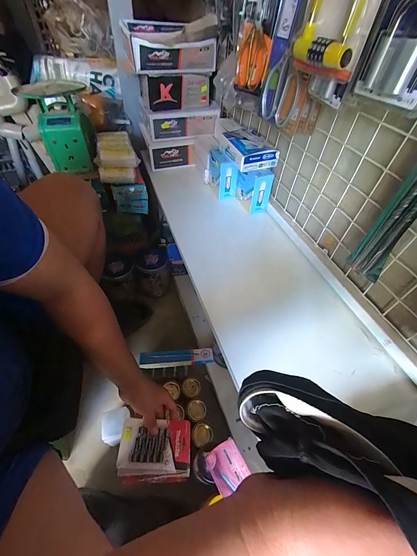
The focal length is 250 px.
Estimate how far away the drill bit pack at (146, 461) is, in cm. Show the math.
Edges: (118, 450), (190, 450)
True size ~ 15.2 cm
Size in pixels = 190 - 118 = 72 px
Depth = focal length * true size / size in pixels = 250 * 15.2 / 72 = 52.8 cm
